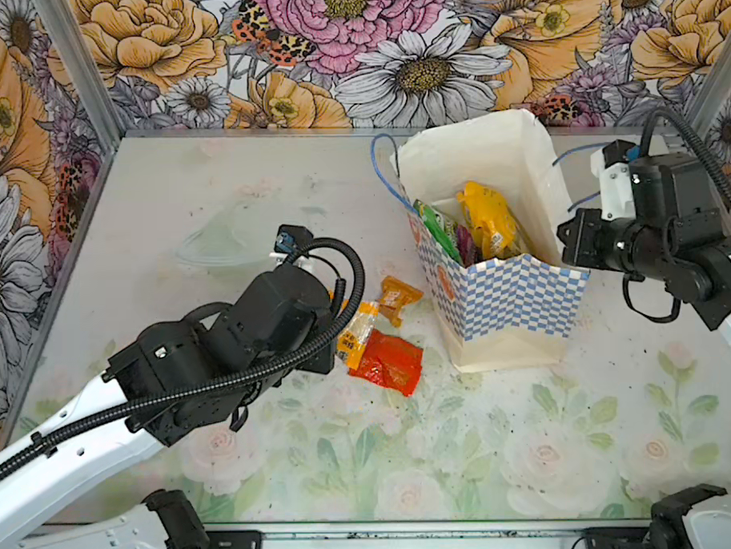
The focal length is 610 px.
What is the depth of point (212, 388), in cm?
44.1
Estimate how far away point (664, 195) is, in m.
0.57
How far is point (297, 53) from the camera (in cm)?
112.4
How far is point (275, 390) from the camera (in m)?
0.89
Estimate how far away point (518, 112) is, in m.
0.86
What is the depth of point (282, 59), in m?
1.14
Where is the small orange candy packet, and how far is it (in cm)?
(396, 294), 97.5 cm
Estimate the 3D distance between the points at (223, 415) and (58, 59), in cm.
82.6
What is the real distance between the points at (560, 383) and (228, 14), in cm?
81.2
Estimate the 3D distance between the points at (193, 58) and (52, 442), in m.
0.83
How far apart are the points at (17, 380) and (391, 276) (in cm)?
60.5
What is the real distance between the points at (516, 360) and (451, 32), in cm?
57.3
